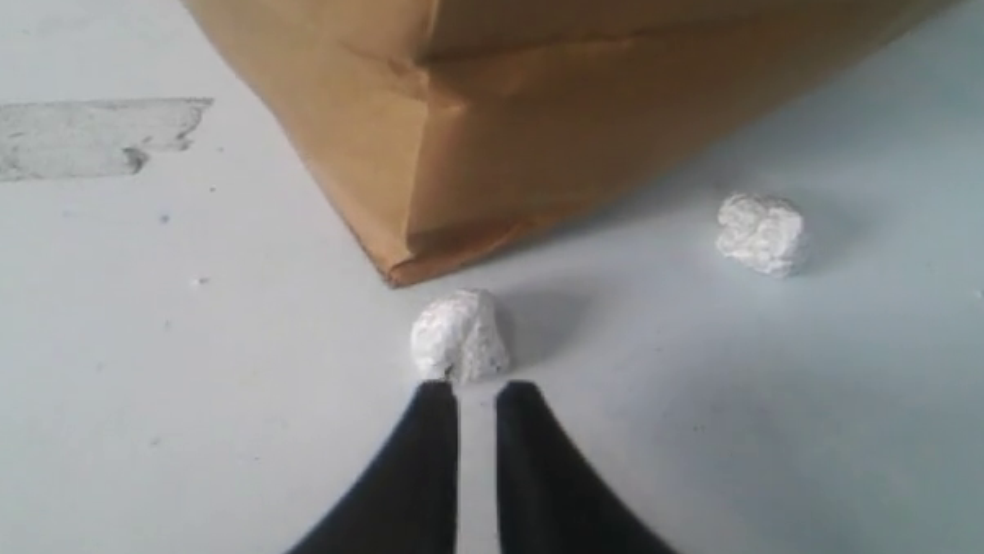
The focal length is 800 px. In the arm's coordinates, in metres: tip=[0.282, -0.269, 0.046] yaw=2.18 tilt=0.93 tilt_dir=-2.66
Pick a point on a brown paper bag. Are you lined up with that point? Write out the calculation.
Brown paper bag: pixel (487, 66)
Going straight down, the gripper lands at: (448, 490)
Error right in the image ≈ -0.006 m, after correcting for the viewing angle (in raw pixels, the point is right of the landing spot)
Error up in the image ≈ 0.042 m
Image right, in the arm's axes = (cos(yaw), sin(yaw)) = (cos(2.18), sin(2.18)) = (-0.572, 0.820)
Image up, in the arm's axes = (-sin(yaw), cos(yaw)) = (-0.820, -0.572)
Move = error right · image right + error up · image up = -0.006 · (-0.572, 0.820) + 0.042 · (-0.820, -0.572) = (-0.031, -0.029) m
Target = tip + move = (0.282, -0.269) + (-0.031, -0.029) = (0.251, -0.298) m
Distance to move = √((-0.031)² + (-0.029)²) = 0.042 m
Lined up (within 0.02 m)? 0.042 ≥ 0.02, so no
